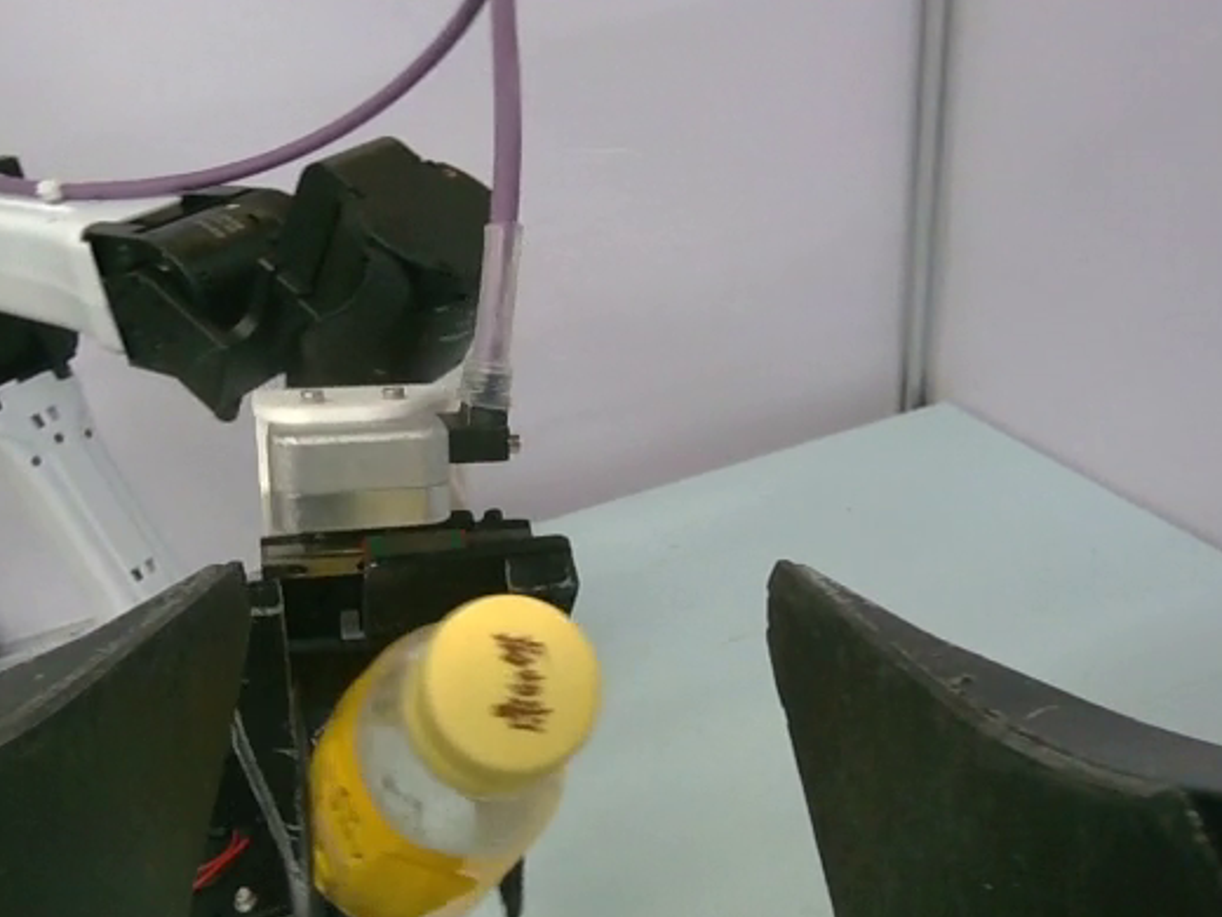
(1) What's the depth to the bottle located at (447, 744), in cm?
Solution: 14.0 cm
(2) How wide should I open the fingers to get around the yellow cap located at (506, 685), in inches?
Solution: 1.3 in
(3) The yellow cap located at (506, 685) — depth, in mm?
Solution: 146 mm
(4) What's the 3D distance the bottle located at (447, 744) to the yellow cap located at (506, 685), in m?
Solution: 0.013 m
